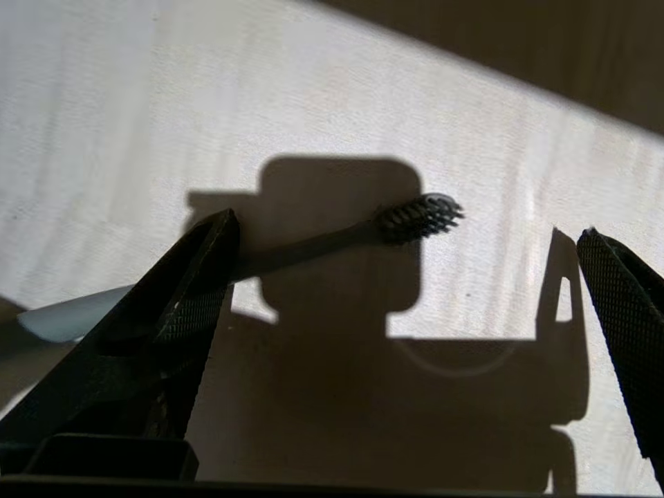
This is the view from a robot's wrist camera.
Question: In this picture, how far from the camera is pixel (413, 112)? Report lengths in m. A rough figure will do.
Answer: 0.12

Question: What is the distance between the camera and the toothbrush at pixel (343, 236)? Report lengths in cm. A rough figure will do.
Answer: 12

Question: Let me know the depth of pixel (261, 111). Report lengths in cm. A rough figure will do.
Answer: 12

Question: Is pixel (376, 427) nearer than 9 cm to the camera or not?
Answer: No

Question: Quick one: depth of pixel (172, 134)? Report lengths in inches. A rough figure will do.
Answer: 5

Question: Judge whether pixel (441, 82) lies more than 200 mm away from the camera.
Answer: No

